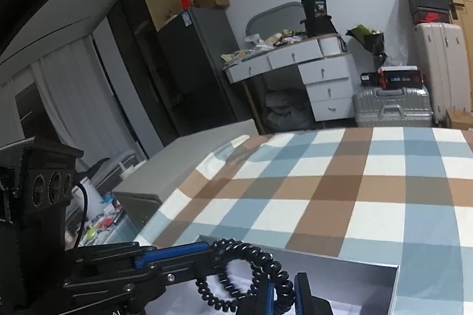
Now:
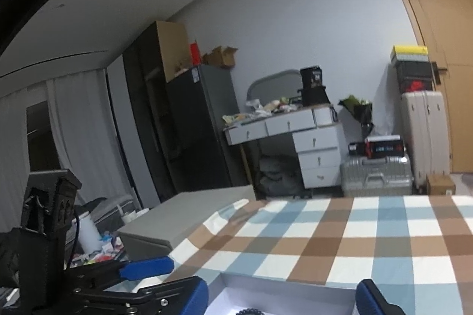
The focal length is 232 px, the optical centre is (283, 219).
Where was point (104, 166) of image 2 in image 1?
[104, 127]
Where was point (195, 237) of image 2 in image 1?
[187, 185]
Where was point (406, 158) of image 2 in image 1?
[424, 90]
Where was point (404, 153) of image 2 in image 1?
[422, 85]
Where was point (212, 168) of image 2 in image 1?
[216, 109]
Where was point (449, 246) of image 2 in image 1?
out of view
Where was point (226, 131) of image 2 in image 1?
[226, 69]
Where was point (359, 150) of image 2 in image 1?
[373, 81]
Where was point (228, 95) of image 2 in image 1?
[226, 36]
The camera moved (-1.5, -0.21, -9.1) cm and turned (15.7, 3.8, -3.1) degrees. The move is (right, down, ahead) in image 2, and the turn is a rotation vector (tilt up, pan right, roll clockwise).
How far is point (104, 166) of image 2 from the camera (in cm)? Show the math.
Same point in image 1: (104, 127)
Lens distortion: too large to triangulate
Depth ≈ 253.6 cm
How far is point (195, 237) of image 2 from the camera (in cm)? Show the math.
Same point in image 1: (187, 185)
Lens distortion: too large to triangulate
Depth ≈ 53.2 cm
